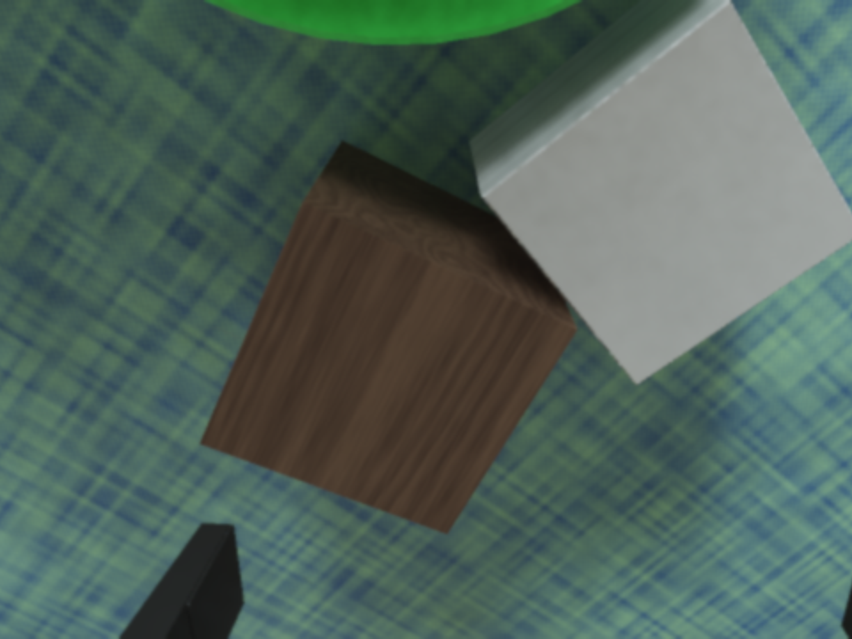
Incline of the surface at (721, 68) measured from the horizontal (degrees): 0
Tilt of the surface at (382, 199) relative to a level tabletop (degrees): 90
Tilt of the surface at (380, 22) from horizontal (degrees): 75
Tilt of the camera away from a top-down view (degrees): 25
